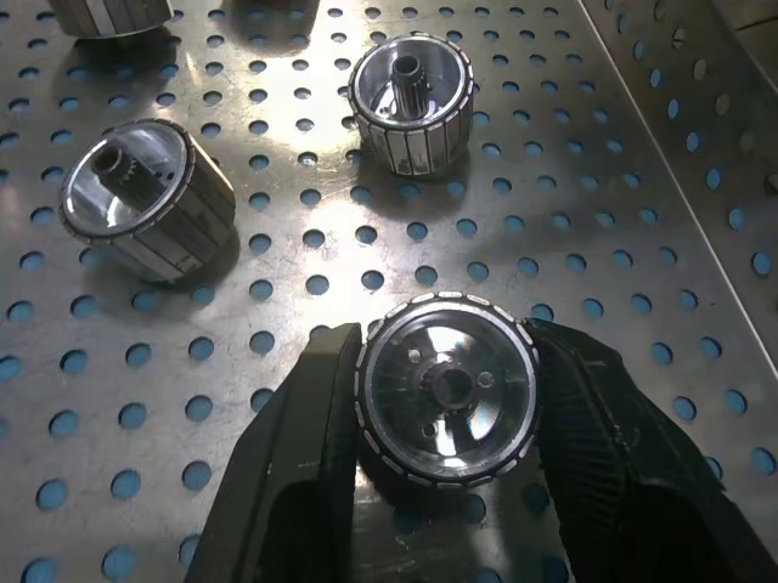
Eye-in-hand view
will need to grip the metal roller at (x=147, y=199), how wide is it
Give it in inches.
I'd estimate 1.6 inches.
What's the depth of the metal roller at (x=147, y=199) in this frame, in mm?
Roughly 119 millimeters.
